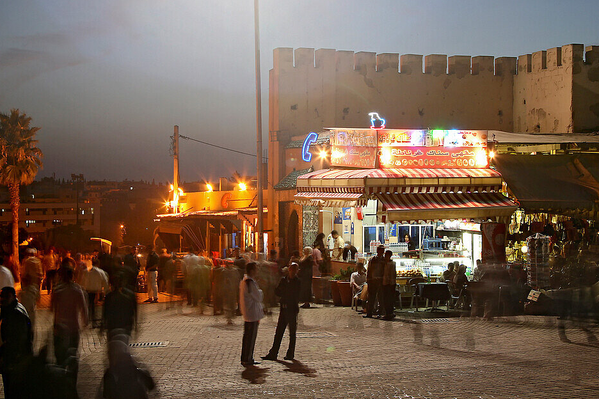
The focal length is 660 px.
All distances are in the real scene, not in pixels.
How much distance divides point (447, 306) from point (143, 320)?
286 inches

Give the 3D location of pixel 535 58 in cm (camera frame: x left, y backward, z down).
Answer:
(-1029, -2837, -614)

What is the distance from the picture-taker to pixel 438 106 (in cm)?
2870

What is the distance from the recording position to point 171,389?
845 cm

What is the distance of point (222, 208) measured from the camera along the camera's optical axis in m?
36.9

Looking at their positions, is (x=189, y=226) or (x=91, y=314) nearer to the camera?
(x=91, y=314)

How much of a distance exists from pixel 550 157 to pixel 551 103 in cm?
1037

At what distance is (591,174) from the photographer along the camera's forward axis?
17.7 m

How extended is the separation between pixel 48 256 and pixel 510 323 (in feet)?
48.3

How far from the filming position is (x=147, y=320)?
14973 millimetres

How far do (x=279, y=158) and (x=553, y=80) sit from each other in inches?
475

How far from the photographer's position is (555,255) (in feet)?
54.1

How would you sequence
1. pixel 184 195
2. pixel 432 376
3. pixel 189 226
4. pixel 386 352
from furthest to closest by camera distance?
1. pixel 184 195
2. pixel 189 226
3. pixel 386 352
4. pixel 432 376

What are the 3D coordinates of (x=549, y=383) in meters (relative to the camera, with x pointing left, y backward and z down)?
(-3.29, -8.64, 2.42)

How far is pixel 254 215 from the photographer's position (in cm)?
2787

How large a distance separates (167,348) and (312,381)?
3.50 m

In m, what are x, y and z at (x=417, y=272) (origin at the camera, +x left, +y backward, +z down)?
(-2.99, -16.61, 1.86)

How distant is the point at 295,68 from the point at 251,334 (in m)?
18.9

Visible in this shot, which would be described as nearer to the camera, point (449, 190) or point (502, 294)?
point (502, 294)

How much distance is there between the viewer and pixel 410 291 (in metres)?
16.2

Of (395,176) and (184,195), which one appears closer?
(395,176)

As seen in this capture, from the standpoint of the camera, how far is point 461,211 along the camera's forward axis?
16397 mm

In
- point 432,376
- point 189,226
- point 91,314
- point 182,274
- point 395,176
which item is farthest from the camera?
point 189,226
